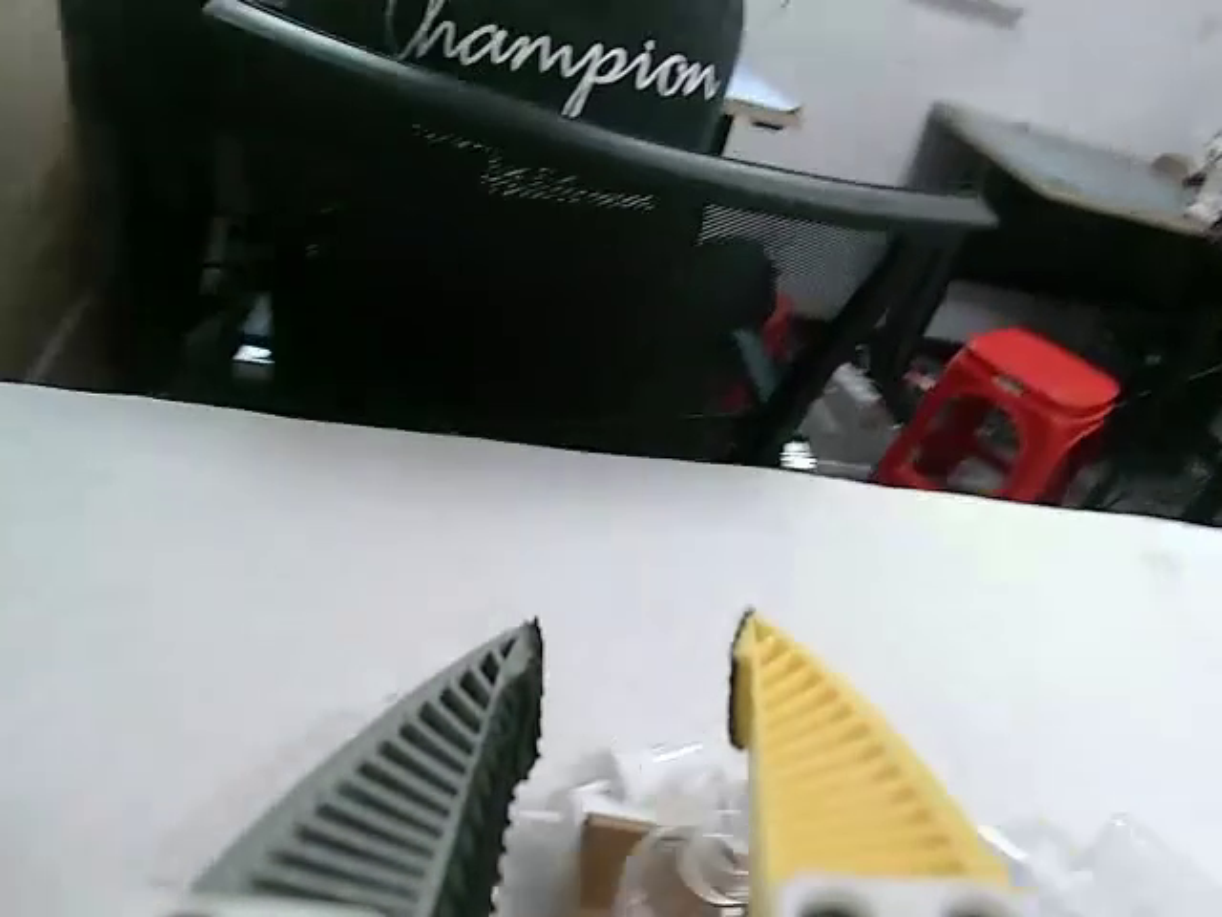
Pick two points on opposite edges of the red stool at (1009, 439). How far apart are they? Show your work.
Physical size: about 31.0 cm
Endpoints: (930, 386), (1068, 478)
Size in pixels = sqrt((1068 - 930)^2 + (478 - 386)^2) = 166 px
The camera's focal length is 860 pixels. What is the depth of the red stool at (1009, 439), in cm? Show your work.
Distance = focal length * physical size / size in pixels = 860 * 31.0 / 166 = 160.6 cm
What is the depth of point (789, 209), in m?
0.481
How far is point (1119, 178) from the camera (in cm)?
179.1
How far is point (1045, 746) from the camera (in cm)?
42.4
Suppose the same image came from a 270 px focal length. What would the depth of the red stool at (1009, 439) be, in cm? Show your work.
Distance = focal length * physical size / size in pixels = 270 * 31.0 / 166 = 50.4 cm
